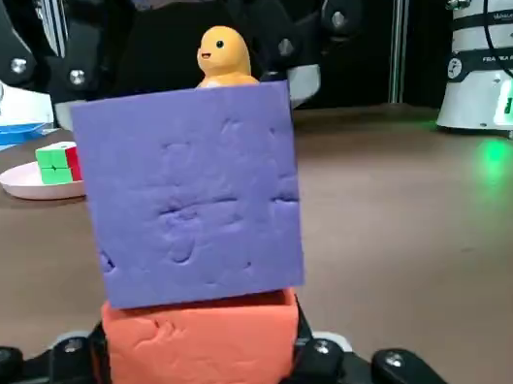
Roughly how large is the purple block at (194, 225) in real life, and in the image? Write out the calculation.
True span ~ 5.6 cm
Edge pixels: (178, 91), (203, 299)
Apparent span = sqrt((203 - 178)**2 + (299 - 91)**2) = 209 px
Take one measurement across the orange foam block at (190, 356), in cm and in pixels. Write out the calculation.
True span ~ 5.3 cm
Edge pixels: (111, 362), (292, 350)
Apparent span = sqrt((292 - 111)**2 + (362 - 350)**2) = 181 px
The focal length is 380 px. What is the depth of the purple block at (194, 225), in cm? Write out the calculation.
Depth = focal length * true span / apparent span = 380 * 5.6 / 209 = 10.2 cm
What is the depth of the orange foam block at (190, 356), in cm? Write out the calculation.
Depth = focal length * true span / apparent span = 380 * 5.3 / 181 = 11.1 cm
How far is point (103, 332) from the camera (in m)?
0.116
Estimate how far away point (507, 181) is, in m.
0.409
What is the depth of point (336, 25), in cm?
13.5
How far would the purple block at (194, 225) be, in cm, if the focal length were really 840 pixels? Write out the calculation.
Depth = focal length * true span / apparent span = 840 * 5.6 / 209 = 22.5 cm
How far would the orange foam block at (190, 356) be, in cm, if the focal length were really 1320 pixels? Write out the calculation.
Depth = focal length * true span / apparent span = 1320 * 5.3 / 181 = 38.7 cm
